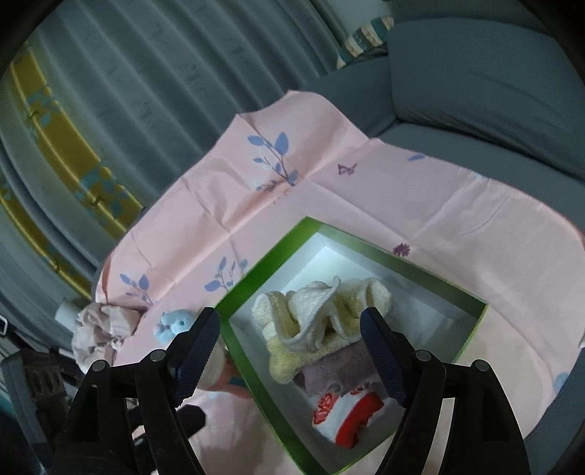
Report the depth value at point x=366, y=384.
A) 171 mm
B) 96 mm
C) 304 mm
A
hey which is further back, point x=202, y=175 or point x=334, y=343
A) point x=202, y=175
B) point x=334, y=343
A
Distance, point x=366, y=384 to point x=219, y=249?
A) 485 mm
B) 846 mm
A
